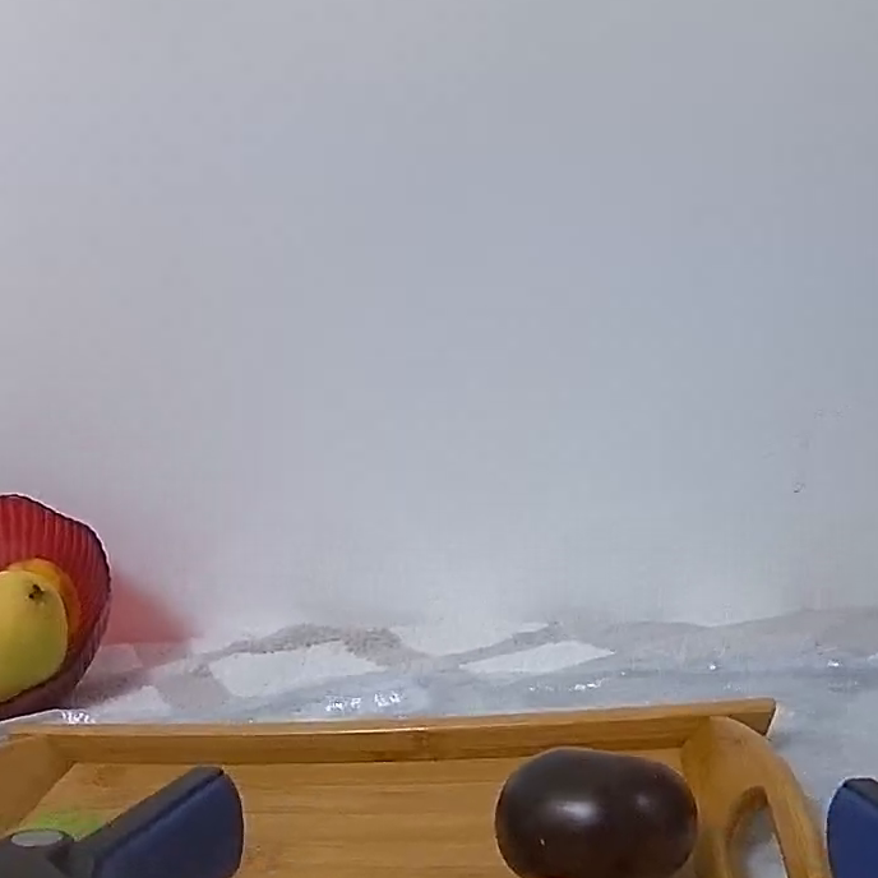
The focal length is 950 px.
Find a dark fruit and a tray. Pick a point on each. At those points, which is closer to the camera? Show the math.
Dark fruit: pixel (601, 821), depth ≈ 28.0 cm
Tray: pixel (360, 821), depth ≈ 37.2 cm
Compare the depths: 28.0 < 37.2
Answer: dark fruit
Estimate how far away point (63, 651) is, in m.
0.527
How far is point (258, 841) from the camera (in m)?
0.361
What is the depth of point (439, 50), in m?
0.576
